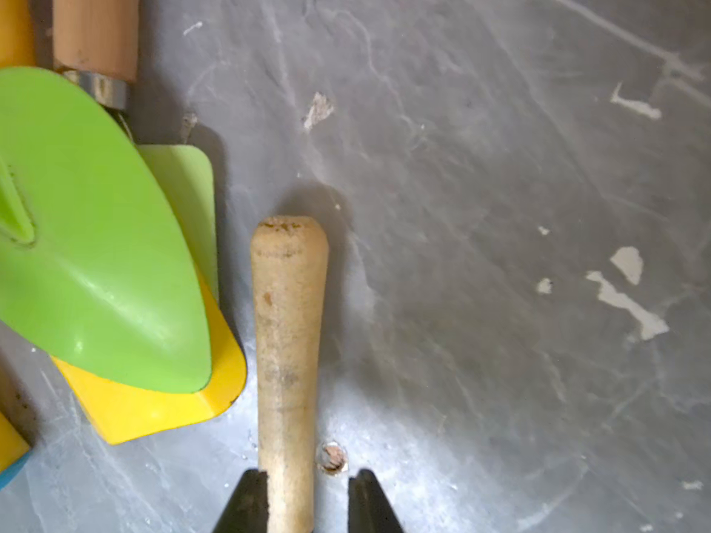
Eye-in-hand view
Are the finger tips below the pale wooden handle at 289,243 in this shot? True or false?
true
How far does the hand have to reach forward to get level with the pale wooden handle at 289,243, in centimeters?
4 centimeters
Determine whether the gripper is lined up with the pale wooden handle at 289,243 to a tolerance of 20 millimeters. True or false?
false
